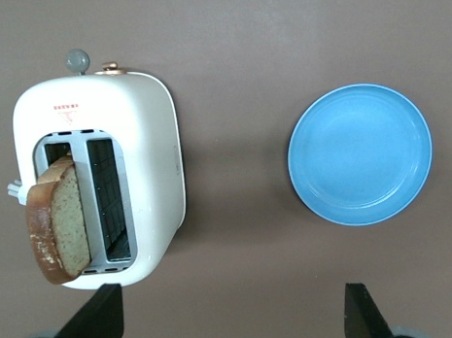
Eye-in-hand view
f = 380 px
would the blue plate be more than 9.1 cm across
Yes
ok so the white toaster and the blue plate, which one is further away from the camera in this shot
blue plate
